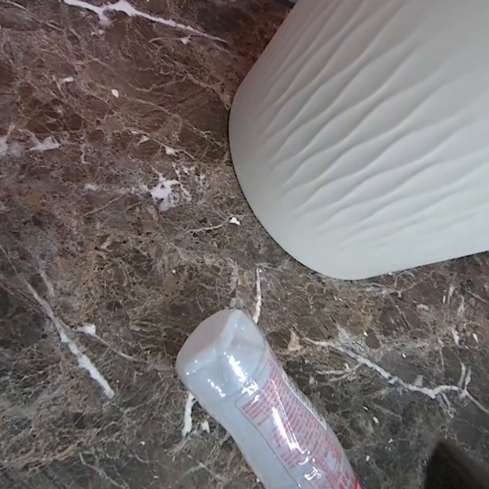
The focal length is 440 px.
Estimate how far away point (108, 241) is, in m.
0.306
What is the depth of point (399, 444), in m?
0.362
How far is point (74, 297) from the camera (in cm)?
28.3
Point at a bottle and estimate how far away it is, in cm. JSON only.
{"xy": [229, 369], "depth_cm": 24.9}
